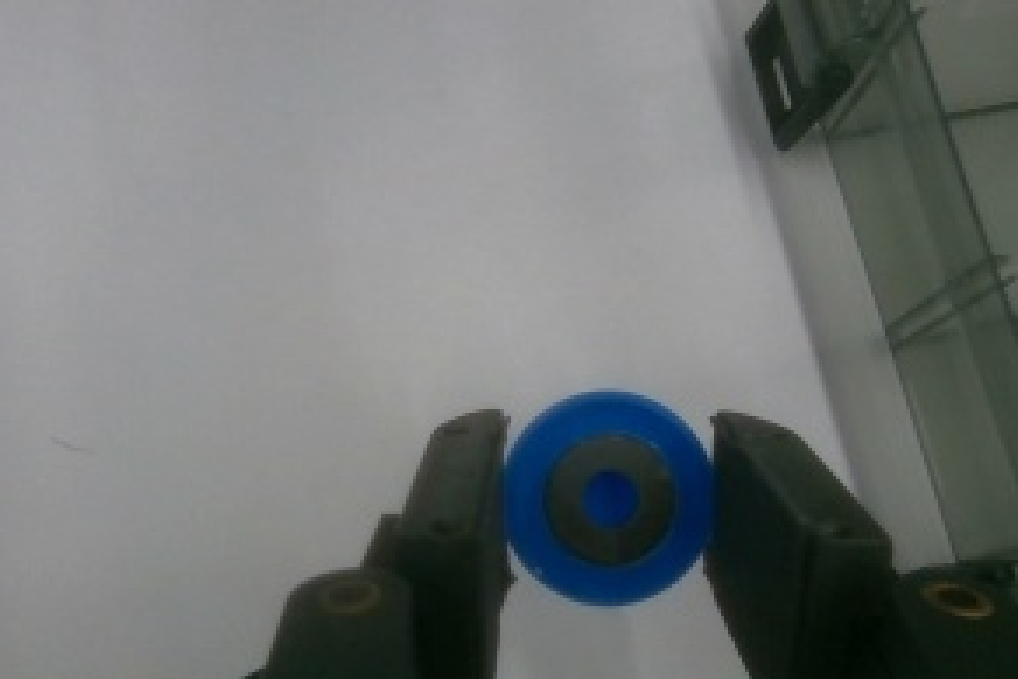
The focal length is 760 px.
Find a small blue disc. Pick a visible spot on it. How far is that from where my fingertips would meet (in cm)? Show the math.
Where the fingertips would meet: at (597, 464), depth ≈ 11.2 cm
Small blue disc: at (606, 414), depth ≈ 8.9 cm
Forward = object depth - fingertip depth = 8.9 - 11.2 = -2.3 cm
Right of the fingertips ≈ -0.1 cm
Down from the fingertips ≈ -0.7 cm
Distance = √(forward² + right² + down²) = √((-2.3)² + (-0.1)² + (-0.7)²) = 2.4 cm
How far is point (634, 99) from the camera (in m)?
0.169
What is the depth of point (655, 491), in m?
0.089
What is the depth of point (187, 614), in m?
0.145
